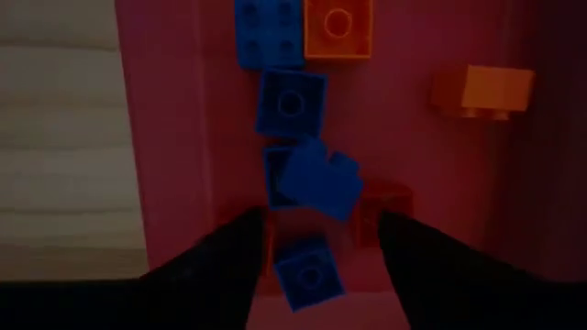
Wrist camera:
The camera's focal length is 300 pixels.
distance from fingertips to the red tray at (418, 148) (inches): 3.8
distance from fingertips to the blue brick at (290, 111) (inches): 2.5
